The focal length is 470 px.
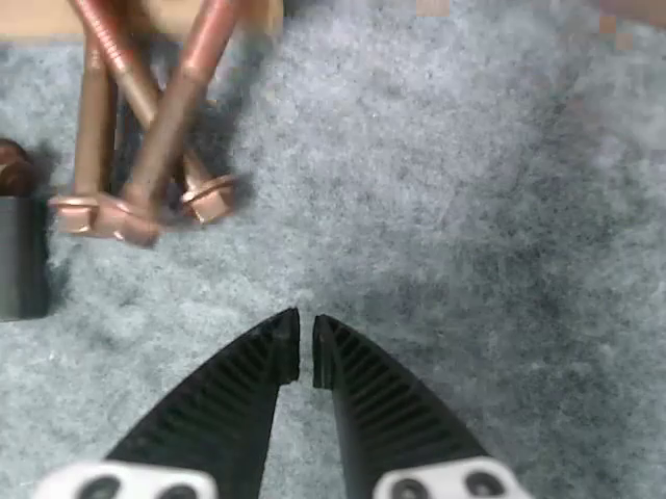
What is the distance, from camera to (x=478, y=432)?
5.38 inches

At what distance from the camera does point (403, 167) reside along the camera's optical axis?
14.6 centimetres

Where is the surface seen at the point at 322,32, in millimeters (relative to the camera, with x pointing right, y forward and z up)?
(-7, 151, 70)

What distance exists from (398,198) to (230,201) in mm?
51

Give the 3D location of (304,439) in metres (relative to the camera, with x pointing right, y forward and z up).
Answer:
(-0.011, 0.136, -0.055)

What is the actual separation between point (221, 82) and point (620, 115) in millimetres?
126

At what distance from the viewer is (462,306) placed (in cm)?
14.1

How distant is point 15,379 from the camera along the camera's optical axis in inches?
5.43

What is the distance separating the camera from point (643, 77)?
148mm

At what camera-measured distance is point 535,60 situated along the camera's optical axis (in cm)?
15.0

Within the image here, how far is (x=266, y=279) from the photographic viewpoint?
14.2cm

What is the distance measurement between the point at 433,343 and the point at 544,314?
0.034 metres

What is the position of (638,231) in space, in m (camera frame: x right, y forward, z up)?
(0.090, 0.143, 0.006)

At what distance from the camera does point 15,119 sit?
14.9 cm

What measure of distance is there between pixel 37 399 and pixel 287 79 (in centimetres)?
12.2

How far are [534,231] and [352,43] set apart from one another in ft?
0.271

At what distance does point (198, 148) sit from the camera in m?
0.147

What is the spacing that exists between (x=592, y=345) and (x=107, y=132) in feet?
0.509
